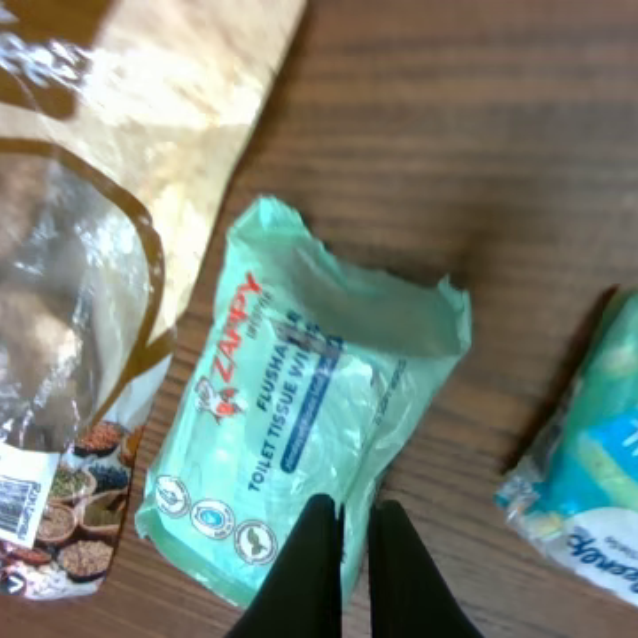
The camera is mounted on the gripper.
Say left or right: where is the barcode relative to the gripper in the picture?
left

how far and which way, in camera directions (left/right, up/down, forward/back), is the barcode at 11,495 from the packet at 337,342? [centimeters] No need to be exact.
11 left, then 5 down, then 4 forward

